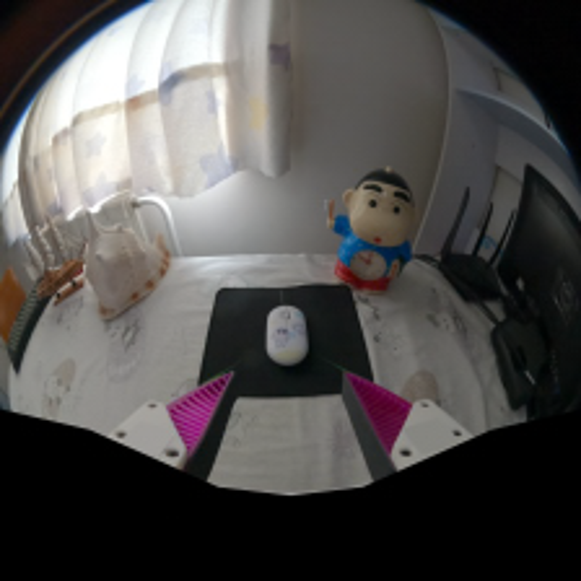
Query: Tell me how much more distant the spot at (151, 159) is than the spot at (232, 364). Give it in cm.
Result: 11.0
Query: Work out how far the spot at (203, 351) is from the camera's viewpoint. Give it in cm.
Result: 32.0
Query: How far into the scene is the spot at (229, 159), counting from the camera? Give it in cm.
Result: 50.0
